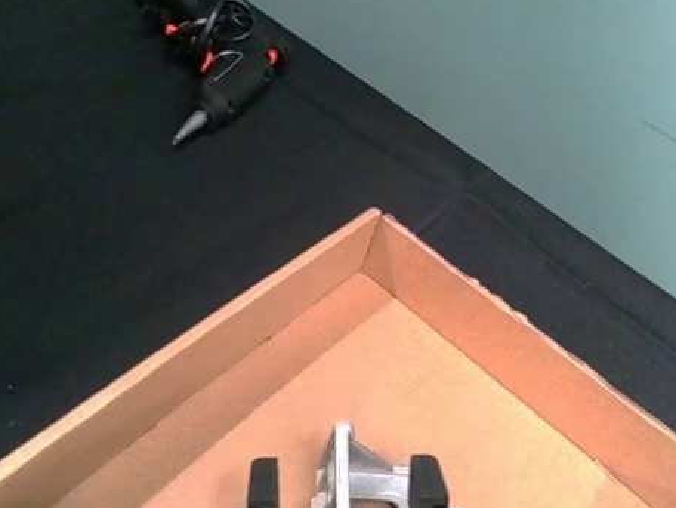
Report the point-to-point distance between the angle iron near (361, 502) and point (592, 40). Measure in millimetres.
516
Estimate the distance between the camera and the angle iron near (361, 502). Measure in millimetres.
218
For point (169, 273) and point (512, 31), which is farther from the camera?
point (512, 31)
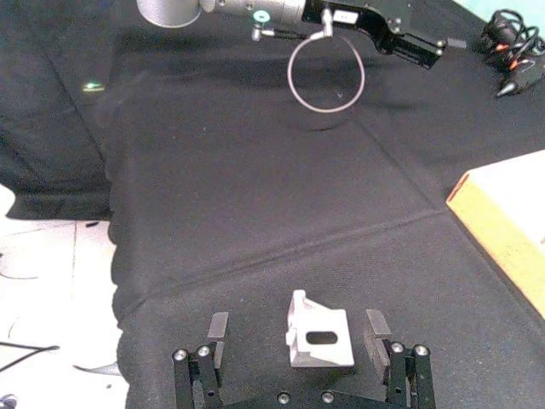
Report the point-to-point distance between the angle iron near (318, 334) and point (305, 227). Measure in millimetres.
88
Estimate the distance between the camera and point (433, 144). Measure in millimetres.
356
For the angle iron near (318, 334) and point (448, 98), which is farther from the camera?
point (448, 98)
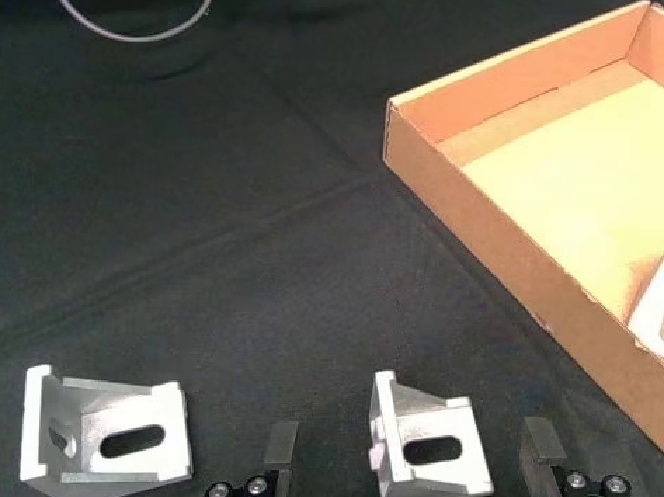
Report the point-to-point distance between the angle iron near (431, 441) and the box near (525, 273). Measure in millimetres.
80
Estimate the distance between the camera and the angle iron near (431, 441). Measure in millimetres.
204
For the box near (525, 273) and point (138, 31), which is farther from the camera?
point (138, 31)
